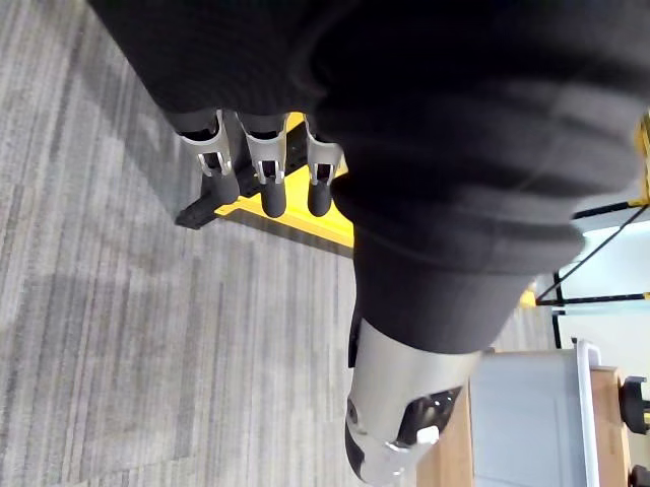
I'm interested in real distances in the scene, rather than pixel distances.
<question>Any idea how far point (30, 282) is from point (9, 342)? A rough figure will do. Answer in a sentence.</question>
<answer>The vector from point (30, 282) to point (9, 342) has a length of 9 centimeters.</answer>
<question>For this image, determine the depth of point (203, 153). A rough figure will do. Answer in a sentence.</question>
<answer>From where the picture was taken, point (203, 153) is about 13 centimeters away.</answer>
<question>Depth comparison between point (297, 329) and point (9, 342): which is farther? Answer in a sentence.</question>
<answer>For point (297, 329) versus point (9, 342), the deeper object is point (297, 329).</answer>
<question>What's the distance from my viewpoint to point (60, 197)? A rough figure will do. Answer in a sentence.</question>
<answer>From the viewpoint of this photo, point (60, 197) is 51 centimeters away.</answer>
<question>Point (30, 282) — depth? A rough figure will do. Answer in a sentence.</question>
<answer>The estimated depth of point (30, 282) from the camera is 47 centimeters.</answer>
